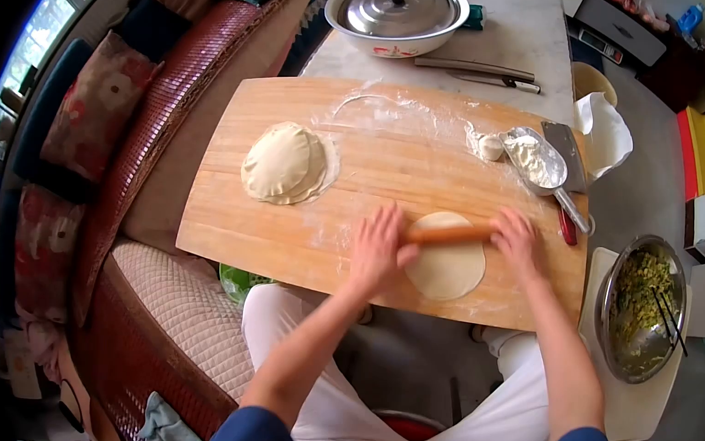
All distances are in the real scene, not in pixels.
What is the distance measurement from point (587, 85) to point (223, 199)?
1.28 m

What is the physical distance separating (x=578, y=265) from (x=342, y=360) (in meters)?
0.80

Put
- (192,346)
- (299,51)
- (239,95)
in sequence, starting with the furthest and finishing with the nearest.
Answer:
(299,51), (239,95), (192,346)

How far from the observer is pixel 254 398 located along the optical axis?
298 millimetres

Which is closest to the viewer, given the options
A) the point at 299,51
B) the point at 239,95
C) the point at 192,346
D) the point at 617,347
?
the point at 617,347

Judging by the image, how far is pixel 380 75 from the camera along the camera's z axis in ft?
2.19

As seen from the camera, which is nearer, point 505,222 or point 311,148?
point 505,222

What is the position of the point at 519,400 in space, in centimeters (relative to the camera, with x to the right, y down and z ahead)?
(28.7, 32.5, 36.6)

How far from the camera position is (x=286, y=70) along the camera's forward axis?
112.1cm

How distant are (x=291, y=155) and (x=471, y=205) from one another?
14.77 inches

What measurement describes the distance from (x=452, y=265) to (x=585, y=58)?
1671 mm

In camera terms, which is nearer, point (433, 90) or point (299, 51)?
point (433, 90)

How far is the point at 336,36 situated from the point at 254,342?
822mm

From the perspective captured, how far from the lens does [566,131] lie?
51.8 centimetres

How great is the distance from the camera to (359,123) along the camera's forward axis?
1.988 feet

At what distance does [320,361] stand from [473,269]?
0.32 m

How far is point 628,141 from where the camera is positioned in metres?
0.48

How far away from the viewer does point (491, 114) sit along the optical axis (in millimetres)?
563

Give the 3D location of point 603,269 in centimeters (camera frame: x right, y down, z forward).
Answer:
(56.7, 10.3, 44.9)

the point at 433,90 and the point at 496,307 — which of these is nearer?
the point at 496,307

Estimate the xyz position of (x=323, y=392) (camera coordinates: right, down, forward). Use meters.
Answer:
(-0.066, 0.311, 0.449)

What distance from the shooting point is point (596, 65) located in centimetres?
101.8

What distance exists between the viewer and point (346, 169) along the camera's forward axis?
582 millimetres
